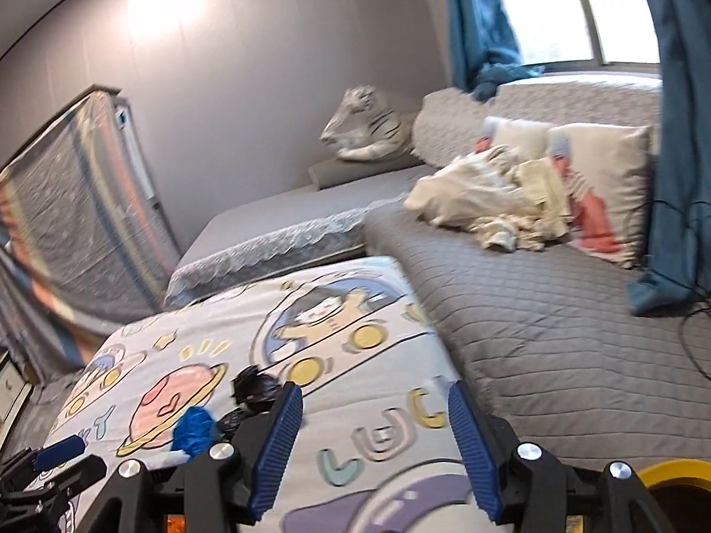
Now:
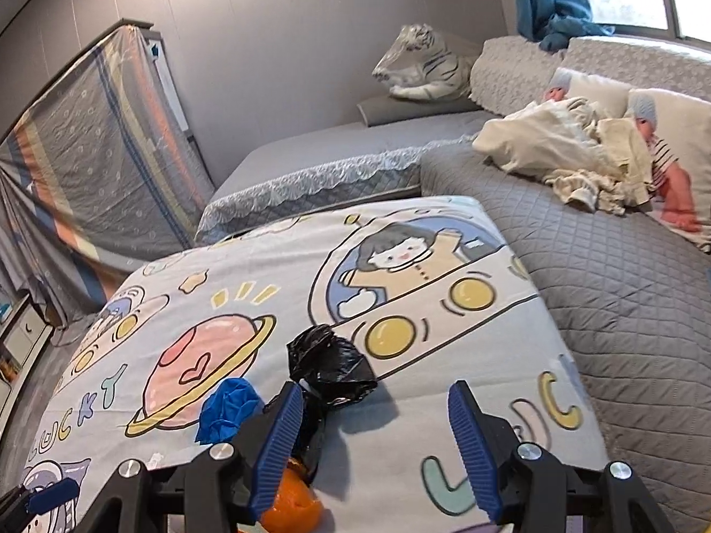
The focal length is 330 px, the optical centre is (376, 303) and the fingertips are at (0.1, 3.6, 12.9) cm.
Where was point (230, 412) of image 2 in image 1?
[194, 428]
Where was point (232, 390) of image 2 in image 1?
[194, 413]
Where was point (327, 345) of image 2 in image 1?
[254, 378]
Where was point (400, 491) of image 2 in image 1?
[303, 473]
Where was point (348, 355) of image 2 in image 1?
[269, 385]
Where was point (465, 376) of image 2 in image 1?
[354, 394]
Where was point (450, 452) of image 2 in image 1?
[338, 445]
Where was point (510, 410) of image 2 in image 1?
[381, 416]
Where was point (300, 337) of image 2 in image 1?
[239, 375]
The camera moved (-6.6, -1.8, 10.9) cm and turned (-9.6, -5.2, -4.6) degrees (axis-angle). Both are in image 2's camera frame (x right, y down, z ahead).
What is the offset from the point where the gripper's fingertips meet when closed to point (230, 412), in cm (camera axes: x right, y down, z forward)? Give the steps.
In image 1: (194, 428)
Lens distortion: too large to triangulate
Estimated depth ~ 23.3 cm
Right of the camera ~ -11.6 cm
Down from the camera ~ 8.7 cm
Offset = (right, down, depth) - fingertips = (-11.6, 8.7, 23.3) - (0.1, 3.6, 12.9) = (-11.7, 5.1, 10.4) cm
Is that point where the fingertips would close? no
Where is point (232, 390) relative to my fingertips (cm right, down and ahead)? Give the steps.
In image 1: (194, 413)
Lens distortion: too large to triangulate
Estimated depth ~ 25.0 cm
Right of the camera ~ -12.1 cm
Down from the camera ~ 7.3 cm
Offset = (right, down, depth) - fingertips = (-12.1, 7.3, 25.0) - (0.1, 3.6, 12.9) = (-12.2, 3.7, 12.1) cm
Is that point where the fingertips would close? no
